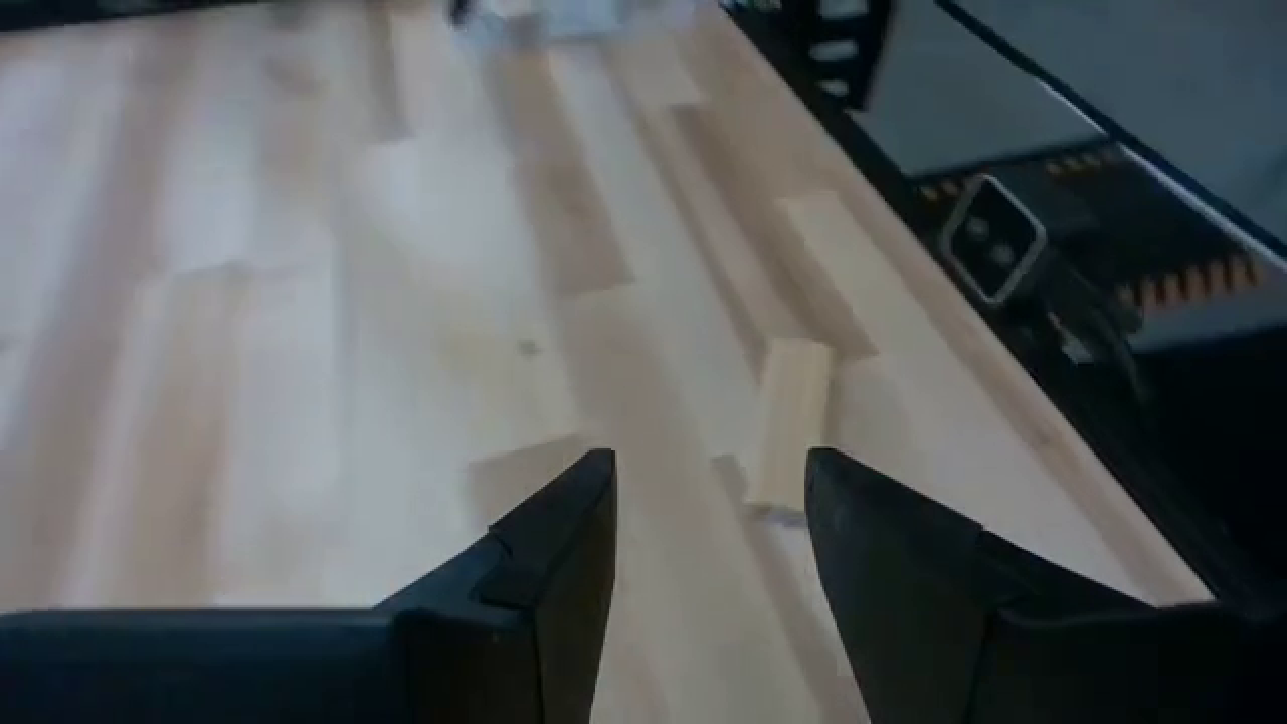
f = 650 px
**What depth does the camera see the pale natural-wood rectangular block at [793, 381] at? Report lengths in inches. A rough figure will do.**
About 10 inches

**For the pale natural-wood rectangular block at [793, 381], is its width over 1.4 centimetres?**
Yep

